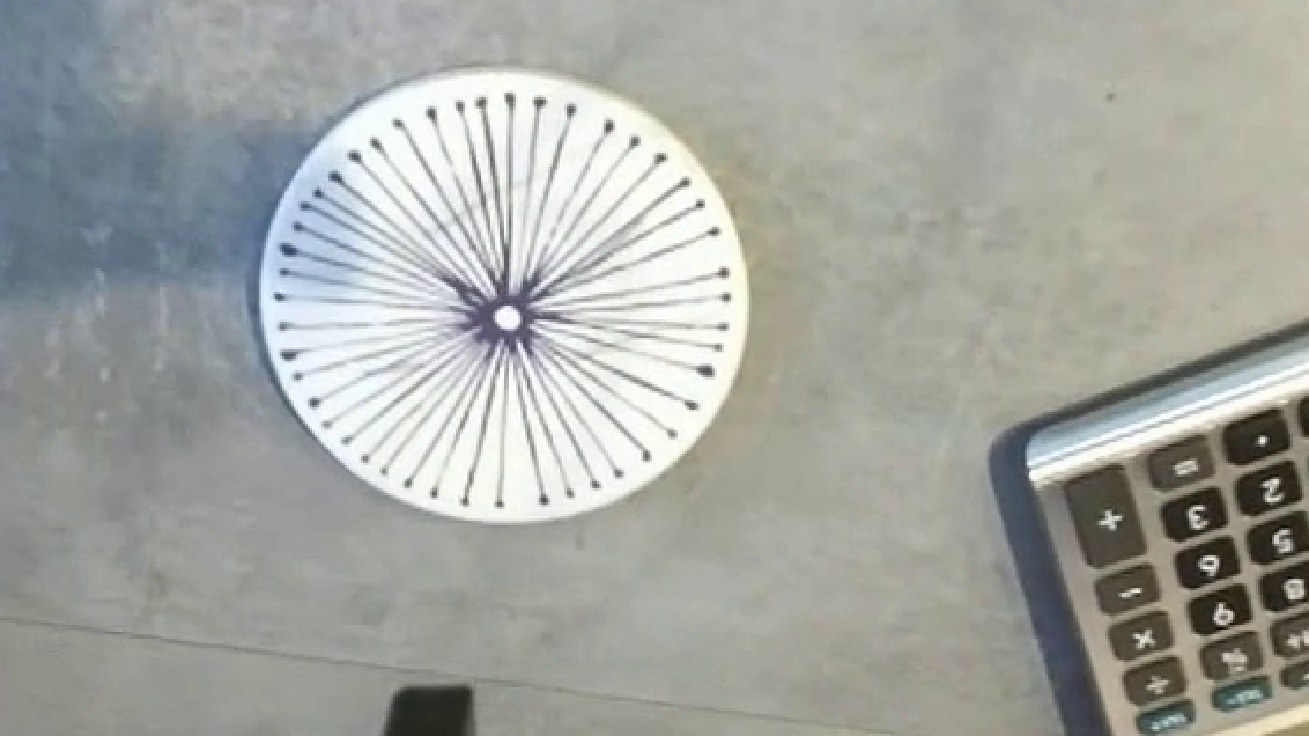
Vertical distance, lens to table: 342 millimetres
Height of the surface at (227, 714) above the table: 0 millimetres
